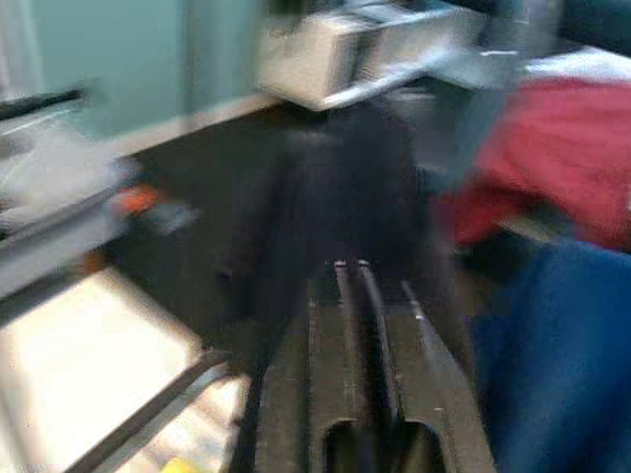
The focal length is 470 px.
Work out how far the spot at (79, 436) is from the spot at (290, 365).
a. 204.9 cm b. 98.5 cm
b
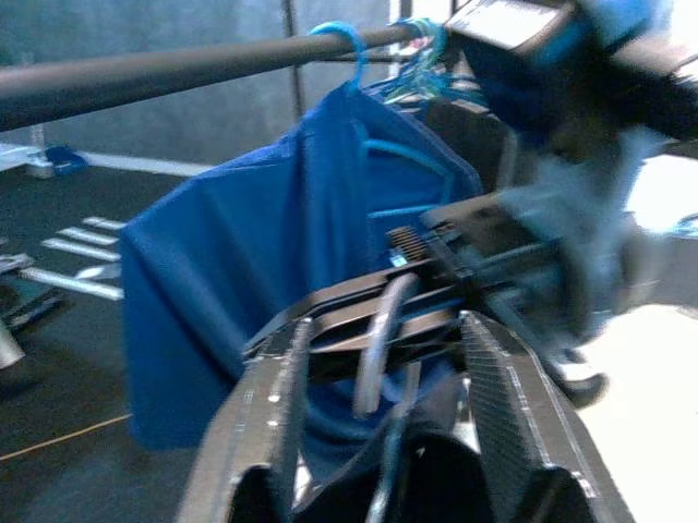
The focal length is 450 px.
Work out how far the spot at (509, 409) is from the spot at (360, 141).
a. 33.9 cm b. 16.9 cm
a
